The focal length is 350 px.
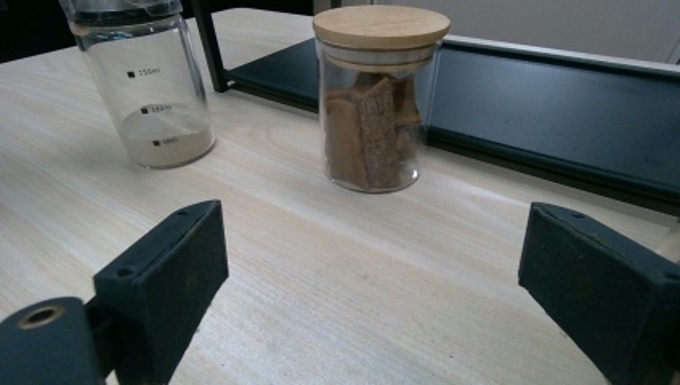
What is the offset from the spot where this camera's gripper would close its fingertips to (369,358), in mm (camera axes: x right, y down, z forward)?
(2, 54, 15)

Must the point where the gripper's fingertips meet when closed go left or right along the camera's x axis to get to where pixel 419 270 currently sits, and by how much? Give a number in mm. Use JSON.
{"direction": "right", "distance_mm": 28}

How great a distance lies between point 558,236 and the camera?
0.071 metres

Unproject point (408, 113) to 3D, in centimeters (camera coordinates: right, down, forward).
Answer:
(3.5, -4.0, 17.7)

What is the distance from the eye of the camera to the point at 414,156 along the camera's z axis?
7.81 inches

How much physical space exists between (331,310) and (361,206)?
0.221 feet

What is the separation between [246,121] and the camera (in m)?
0.277

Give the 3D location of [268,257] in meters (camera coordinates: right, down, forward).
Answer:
(-0.034, 0.031, 0.166)

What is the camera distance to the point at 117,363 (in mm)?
62

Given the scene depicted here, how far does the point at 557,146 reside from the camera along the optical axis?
223 mm

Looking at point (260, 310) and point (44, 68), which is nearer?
point (260, 310)

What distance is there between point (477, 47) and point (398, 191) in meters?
0.248

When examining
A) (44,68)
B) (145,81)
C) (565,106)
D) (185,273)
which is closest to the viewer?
(185,273)

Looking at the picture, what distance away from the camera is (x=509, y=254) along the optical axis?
166 millimetres

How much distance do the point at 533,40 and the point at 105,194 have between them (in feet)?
5.367

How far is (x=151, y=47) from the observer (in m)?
0.188

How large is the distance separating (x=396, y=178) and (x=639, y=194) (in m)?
0.134

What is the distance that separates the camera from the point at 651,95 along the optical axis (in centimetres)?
28.0

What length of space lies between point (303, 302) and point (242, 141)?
0.144m

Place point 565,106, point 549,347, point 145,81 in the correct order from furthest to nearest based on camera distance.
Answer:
point 565,106 > point 145,81 > point 549,347

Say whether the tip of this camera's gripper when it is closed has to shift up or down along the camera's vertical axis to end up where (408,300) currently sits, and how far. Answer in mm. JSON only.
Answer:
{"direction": "down", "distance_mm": 39}

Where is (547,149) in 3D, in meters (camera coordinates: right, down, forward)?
(0.133, -0.027, 0.221)

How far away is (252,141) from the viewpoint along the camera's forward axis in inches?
9.91

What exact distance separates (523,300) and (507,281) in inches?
0.41

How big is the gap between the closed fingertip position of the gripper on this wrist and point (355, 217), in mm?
76

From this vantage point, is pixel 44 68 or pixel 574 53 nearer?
pixel 44 68

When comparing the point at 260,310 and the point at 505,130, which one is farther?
the point at 505,130
